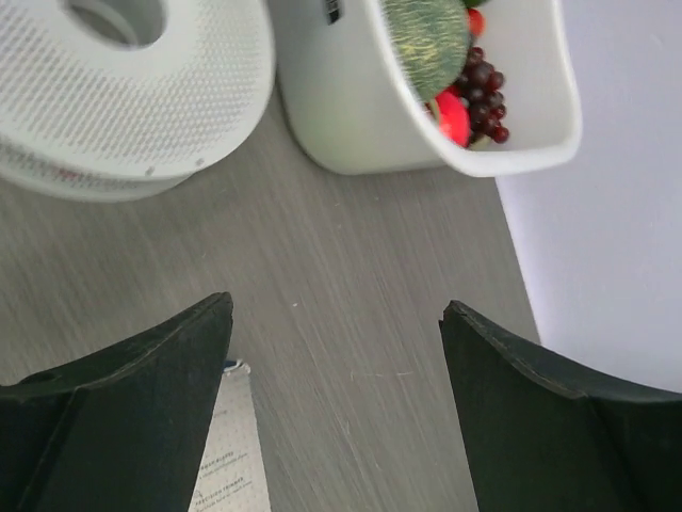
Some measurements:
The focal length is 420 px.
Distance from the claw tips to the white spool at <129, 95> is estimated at 17 centimeters.
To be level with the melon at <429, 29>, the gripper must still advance 27 centimeters.
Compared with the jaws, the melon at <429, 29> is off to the right.
